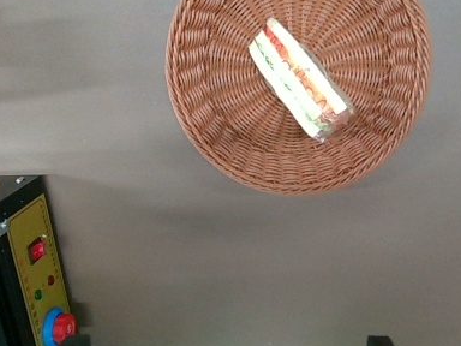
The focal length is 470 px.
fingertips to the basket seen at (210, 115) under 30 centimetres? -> No
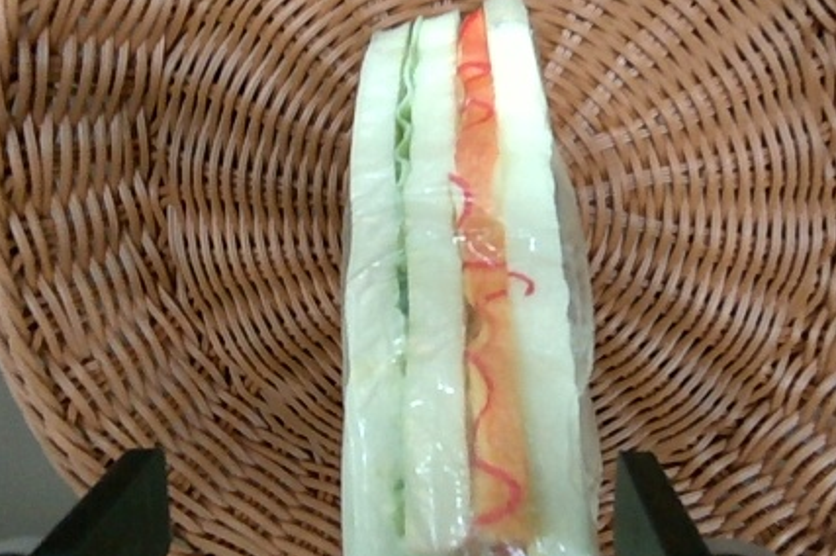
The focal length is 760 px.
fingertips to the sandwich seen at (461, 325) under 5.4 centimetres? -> Yes
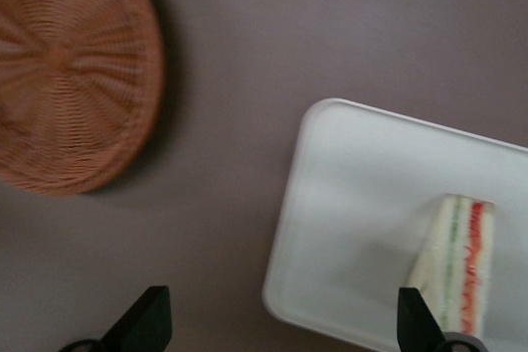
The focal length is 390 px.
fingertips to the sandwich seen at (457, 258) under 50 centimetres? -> Yes
